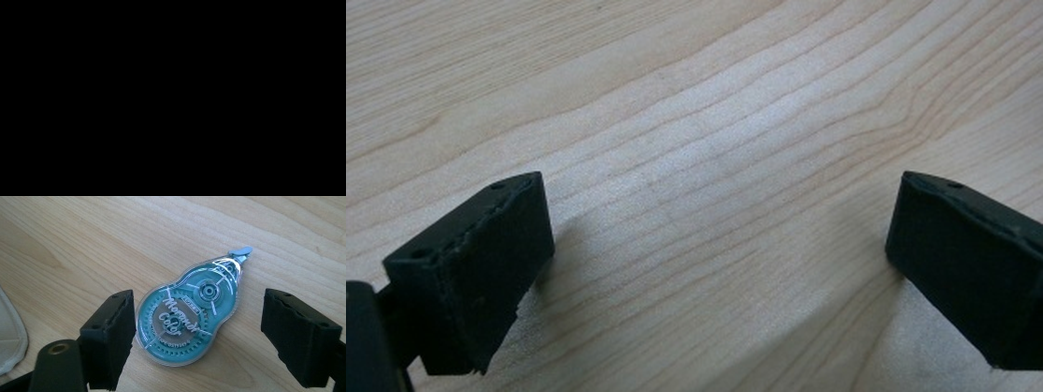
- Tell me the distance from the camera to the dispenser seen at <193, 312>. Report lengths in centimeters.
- 12.6 cm.
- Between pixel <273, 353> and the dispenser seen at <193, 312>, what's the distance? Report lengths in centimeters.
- 5.9 cm.
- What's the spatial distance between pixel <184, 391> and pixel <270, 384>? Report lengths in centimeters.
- 5.5 cm.
